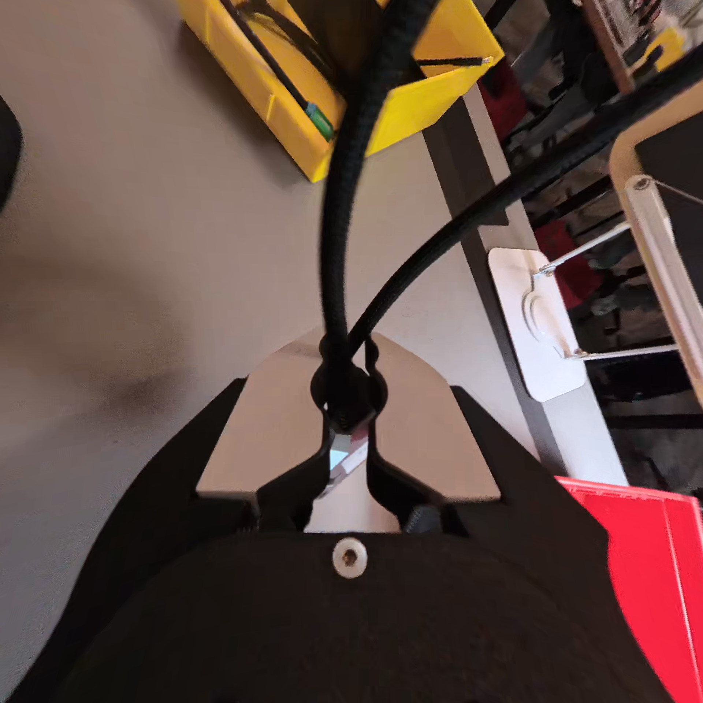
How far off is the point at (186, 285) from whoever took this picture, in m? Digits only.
0.223
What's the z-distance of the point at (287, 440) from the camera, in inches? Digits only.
2.9
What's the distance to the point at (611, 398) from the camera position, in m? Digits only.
1.851
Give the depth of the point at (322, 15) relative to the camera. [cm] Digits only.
31.8
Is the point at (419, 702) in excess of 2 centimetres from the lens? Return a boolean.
True
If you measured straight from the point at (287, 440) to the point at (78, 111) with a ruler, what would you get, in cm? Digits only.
30.4
